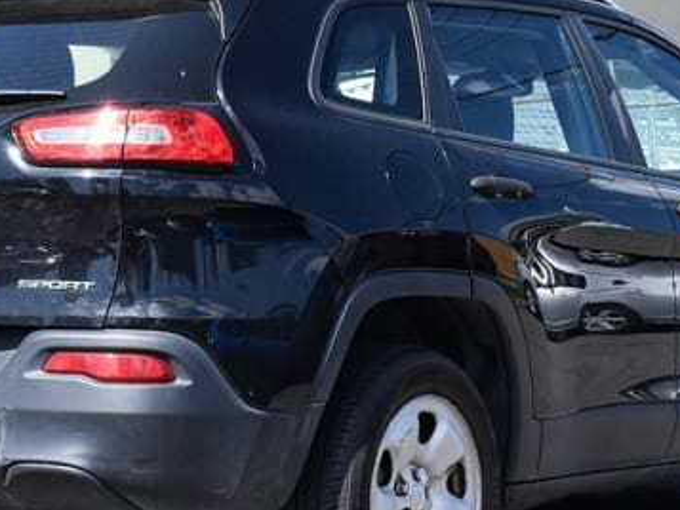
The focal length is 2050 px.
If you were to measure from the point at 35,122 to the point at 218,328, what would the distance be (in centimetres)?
68

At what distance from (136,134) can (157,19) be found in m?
0.40

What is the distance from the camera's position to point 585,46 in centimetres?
647

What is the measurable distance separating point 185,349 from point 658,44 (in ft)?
8.95

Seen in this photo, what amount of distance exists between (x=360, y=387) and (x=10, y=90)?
1157 millimetres

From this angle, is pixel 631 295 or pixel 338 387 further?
pixel 631 295

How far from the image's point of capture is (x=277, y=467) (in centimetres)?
494

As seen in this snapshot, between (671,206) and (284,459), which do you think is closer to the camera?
(284,459)

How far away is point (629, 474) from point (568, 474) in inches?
14.4

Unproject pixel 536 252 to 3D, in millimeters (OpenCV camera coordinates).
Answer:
(552, -8, 5780)

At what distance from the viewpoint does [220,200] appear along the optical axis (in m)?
4.88

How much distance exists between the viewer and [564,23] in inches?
254

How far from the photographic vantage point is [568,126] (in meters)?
6.24

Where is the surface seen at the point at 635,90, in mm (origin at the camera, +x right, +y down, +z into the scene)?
(954, -533, 6654)

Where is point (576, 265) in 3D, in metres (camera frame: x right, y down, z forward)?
(0.68, 0.03, 5.94)

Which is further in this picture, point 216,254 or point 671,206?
point 671,206

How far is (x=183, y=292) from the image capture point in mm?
4831

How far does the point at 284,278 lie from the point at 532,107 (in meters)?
1.44

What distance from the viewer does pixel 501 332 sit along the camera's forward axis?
18.6 feet

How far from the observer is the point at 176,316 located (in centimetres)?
482

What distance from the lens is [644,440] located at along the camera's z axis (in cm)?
626
